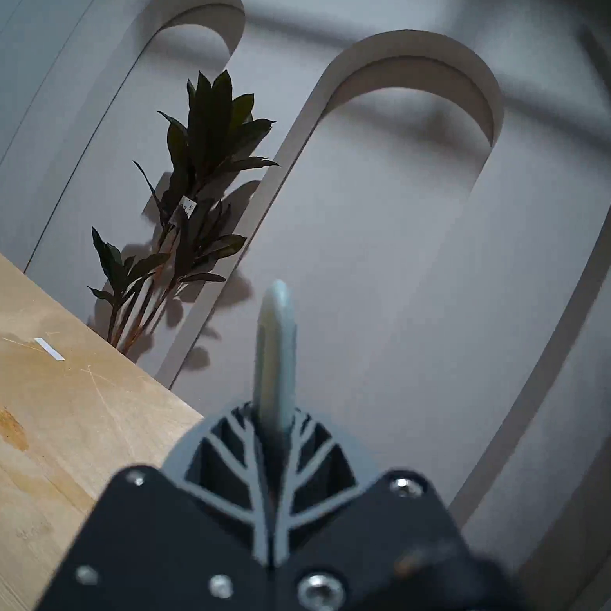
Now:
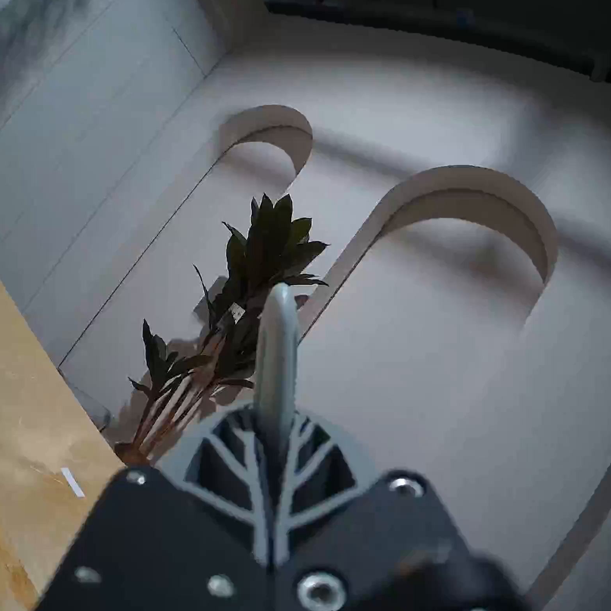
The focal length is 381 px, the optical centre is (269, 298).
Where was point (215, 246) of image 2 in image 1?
[155, 139]
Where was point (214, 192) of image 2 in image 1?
[145, 82]
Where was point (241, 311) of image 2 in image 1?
[192, 204]
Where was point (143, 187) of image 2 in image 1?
[66, 89]
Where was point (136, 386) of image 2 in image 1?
[98, 294]
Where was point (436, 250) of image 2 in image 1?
[384, 122]
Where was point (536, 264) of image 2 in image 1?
[483, 127]
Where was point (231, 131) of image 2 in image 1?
[155, 15]
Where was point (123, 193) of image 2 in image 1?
[46, 99]
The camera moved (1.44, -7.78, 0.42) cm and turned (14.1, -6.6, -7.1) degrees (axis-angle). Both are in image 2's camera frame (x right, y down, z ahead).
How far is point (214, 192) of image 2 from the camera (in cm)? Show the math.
Match in image 1: (145, 82)
Lens distortion: too large to triangulate
Estimated depth ≈ 247.9 cm
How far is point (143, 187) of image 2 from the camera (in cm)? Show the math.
Match in image 1: (66, 89)
Lens distortion: too large to triangulate
Estimated depth ≈ 247.9 cm
